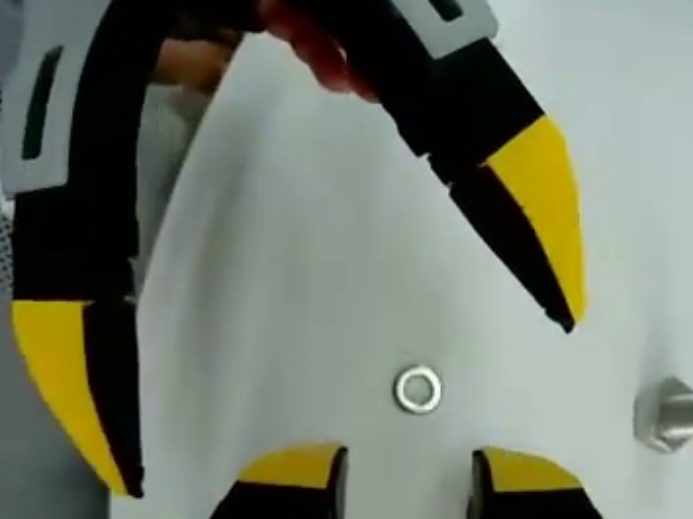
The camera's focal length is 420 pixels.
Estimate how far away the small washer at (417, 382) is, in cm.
16.3
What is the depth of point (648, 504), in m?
0.133
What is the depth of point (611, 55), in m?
0.227
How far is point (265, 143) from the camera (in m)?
0.197
